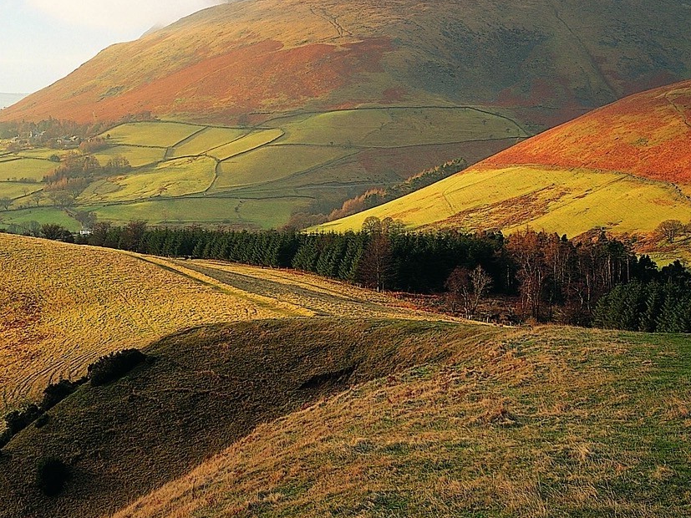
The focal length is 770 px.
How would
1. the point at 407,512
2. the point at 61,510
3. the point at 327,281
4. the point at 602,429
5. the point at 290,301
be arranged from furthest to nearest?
the point at 327,281, the point at 290,301, the point at 61,510, the point at 602,429, the point at 407,512

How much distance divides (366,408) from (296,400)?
4373 mm

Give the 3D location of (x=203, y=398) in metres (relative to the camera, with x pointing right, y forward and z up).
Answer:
(-5.30, 28.87, -5.26)

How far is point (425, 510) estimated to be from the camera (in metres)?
15.6

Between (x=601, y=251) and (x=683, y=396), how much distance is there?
53.3 metres

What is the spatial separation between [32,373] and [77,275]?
16.5 m

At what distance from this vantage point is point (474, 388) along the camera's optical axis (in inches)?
991

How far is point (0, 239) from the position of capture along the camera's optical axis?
58599 mm

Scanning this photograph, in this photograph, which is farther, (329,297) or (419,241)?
(419,241)

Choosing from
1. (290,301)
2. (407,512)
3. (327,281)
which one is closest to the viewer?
(407,512)

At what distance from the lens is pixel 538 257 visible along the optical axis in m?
71.2

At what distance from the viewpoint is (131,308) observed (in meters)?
42.1

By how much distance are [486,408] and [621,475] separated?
260 inches

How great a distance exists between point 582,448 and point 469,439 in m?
2.98

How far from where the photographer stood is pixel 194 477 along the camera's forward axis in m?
22.3

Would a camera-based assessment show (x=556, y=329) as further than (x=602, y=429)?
Yes

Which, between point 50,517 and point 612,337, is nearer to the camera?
point 50,517

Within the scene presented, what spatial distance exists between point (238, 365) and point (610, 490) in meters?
18.3

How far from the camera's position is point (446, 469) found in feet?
58.7

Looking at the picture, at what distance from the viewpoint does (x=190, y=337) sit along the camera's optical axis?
33.5m

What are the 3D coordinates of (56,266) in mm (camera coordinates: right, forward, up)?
(-19013, 50863, -549)

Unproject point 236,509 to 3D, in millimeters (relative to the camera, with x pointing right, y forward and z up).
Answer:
(-2463, 17569, -5715)

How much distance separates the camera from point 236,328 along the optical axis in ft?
113
